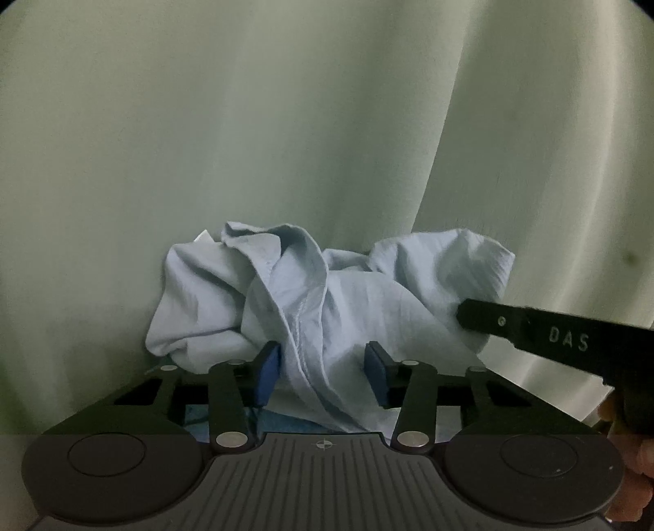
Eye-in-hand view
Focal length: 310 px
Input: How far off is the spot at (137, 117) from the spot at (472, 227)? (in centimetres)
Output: around 31 centimetres
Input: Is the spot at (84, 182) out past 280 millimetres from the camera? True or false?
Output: false
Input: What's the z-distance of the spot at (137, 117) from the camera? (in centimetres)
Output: around 16 centimetres
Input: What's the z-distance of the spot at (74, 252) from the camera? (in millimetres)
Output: around 155 millimetres
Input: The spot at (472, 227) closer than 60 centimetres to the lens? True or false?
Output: true
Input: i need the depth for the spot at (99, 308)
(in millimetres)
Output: around 184 millimetres
